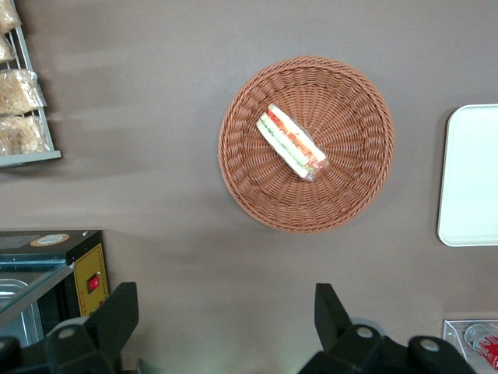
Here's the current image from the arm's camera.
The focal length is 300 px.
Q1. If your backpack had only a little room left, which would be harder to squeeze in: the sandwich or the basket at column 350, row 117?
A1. The basket.

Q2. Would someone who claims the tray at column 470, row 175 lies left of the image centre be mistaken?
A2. Yes.

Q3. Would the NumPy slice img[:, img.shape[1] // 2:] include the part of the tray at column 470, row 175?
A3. Yes.

